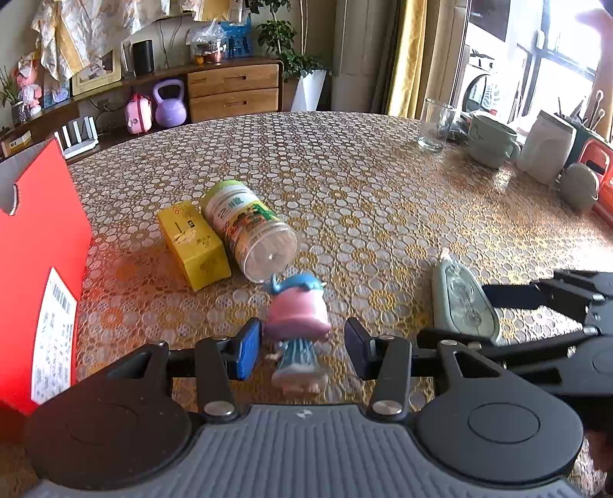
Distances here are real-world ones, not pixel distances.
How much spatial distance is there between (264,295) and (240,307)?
0.062 feet

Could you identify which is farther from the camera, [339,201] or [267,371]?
[339,201]

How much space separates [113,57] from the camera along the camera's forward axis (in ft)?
3.524

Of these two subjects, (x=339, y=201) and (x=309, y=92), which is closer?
(x=339, y=201)

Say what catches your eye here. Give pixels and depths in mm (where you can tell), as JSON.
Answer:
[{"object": "green mug", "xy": [490, 141], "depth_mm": 362}, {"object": "red box", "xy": [42, 268]}, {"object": "yellow box", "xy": [193, 245], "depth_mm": 181}, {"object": "white container", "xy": [546, 147]}, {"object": "drinking glass", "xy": [435, 126]}, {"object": "clear jar", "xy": [249, 230]}]

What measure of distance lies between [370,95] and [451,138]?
1330 mm

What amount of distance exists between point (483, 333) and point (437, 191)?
208mm

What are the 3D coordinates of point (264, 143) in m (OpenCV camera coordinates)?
(-0.055, -0.156, 0.381)

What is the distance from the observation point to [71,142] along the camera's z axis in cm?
116.8

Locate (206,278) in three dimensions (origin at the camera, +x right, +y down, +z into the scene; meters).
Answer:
(-0.067, 0.016, 0.188)

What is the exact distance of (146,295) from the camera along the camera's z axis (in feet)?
0.612

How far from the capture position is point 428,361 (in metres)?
0.092

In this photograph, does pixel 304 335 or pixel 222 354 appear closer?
pixel 222 354

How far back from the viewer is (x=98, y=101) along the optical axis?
1.227 metres

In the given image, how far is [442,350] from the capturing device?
8.7 cm

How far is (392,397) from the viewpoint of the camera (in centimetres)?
6.4

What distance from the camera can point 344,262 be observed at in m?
0.222

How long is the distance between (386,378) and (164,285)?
0.175 m
